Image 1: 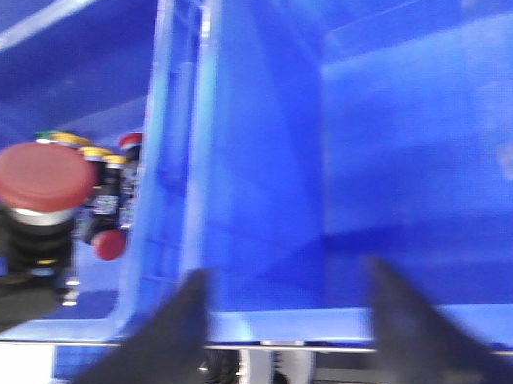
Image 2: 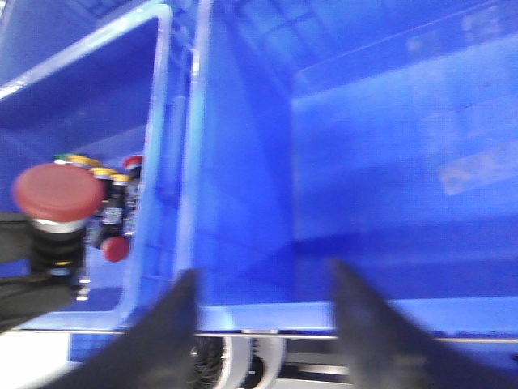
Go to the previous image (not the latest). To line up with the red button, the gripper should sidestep left.
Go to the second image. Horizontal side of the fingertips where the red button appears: left
